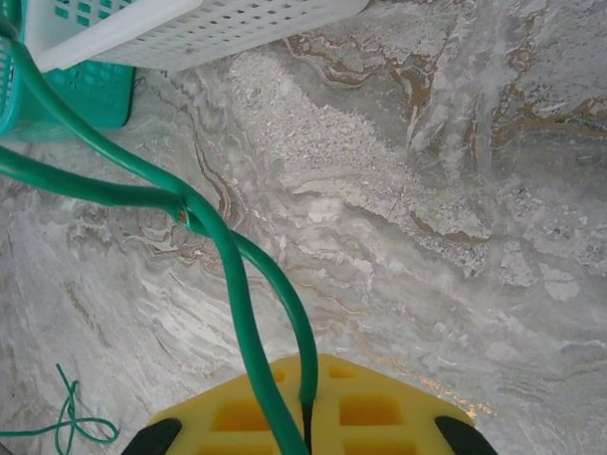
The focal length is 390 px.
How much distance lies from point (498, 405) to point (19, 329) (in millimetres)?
571

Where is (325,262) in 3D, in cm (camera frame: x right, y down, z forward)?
(1.3, 2.1, 23.3)

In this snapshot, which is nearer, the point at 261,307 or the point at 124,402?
the point at 261,307

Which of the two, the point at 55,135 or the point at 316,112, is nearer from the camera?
the point at 316,112

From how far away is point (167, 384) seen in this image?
313mm

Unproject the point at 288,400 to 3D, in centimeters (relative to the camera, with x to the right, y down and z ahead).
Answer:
(-0.3, 3.1, 7.0)

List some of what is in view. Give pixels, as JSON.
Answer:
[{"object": "green cable", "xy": [235, 270]}]

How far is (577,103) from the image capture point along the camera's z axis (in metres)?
0.164

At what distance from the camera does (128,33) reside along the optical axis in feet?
0.636

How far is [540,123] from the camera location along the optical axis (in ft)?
0.564

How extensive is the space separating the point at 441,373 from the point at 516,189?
0.093 meters

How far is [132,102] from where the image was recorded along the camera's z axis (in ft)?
1.272

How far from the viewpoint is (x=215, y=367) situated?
281mm

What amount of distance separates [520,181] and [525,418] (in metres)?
0.102

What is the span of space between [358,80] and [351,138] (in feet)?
0.113

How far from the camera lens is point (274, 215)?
0.260 meters

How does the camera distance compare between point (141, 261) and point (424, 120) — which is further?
point (141, 261)

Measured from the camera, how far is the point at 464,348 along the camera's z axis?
0.597 ft
